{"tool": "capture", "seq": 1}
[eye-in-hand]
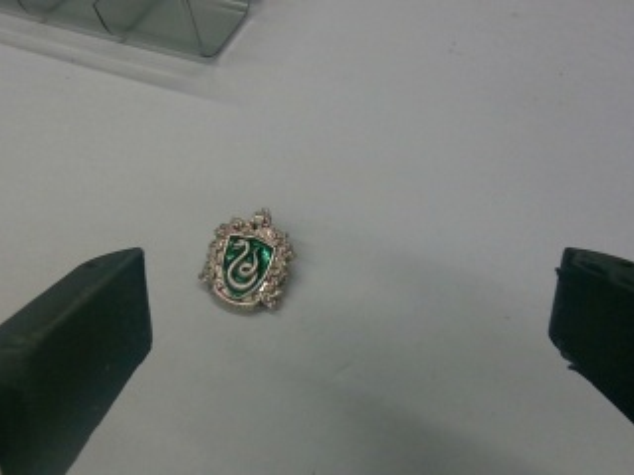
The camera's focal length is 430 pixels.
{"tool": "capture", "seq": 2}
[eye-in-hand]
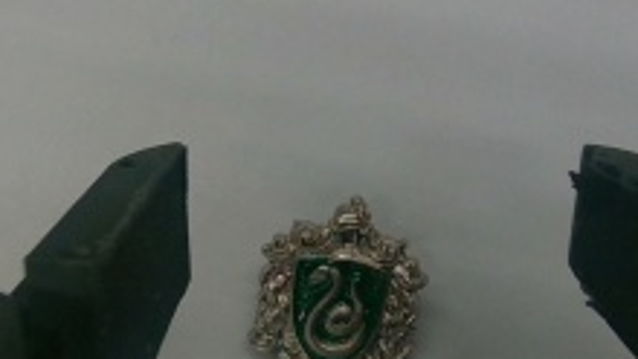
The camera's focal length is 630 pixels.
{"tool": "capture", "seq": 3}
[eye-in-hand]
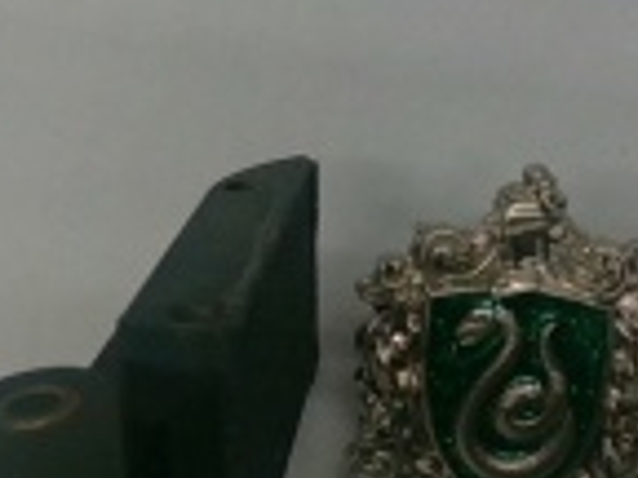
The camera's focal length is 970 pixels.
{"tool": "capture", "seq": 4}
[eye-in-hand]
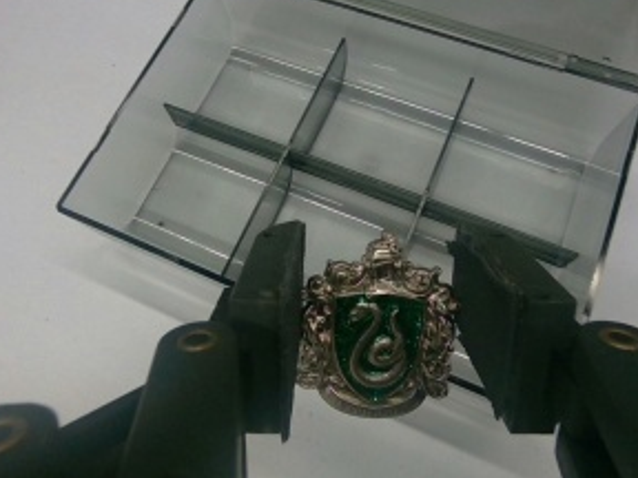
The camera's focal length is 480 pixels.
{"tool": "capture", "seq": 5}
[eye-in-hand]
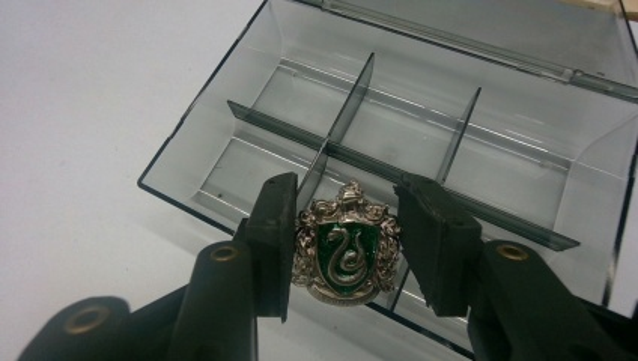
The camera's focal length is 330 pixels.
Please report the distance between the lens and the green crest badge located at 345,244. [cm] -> Estimated at 8.6 cm.
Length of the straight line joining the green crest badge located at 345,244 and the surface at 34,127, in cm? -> 24.0 cm
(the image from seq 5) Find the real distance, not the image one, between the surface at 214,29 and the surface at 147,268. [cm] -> Around 16.5 cm.
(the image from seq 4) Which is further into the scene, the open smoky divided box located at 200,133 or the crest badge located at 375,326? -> The open smoky divided box is more distant.
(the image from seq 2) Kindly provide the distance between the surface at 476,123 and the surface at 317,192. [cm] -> Somewhere around 4.2 cm.
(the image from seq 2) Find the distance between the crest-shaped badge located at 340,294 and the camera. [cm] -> The depth is 12.8 cm.
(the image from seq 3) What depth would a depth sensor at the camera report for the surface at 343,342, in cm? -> Looks like 9.9 cm.
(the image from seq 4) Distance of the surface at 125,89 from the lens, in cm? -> Roughly 24.4 cm.
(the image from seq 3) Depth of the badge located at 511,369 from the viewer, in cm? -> Roughly 8.5 cm from the viewpoint.
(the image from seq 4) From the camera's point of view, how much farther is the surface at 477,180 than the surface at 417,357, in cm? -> About 12.2 cm further away.
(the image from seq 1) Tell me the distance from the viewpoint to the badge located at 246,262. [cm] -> Roughly 16.2 cm.
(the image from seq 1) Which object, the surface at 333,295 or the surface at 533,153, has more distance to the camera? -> The more distant is the surface at 533,153.
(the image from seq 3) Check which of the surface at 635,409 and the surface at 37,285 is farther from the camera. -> It would be the surface at 37,285.
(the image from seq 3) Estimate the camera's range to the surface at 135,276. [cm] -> 11.8 cm from the camera.
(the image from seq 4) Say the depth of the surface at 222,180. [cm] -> Depth: 22.1 cm.
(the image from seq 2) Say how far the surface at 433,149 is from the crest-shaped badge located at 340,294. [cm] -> About 4.3 cm.
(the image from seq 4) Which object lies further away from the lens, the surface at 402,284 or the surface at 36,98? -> The surface at 36,98 is the farther one.
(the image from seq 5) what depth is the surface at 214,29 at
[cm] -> Estimated at 23.0 cm.
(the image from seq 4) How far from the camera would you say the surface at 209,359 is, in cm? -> Maybe 6.5 cm.
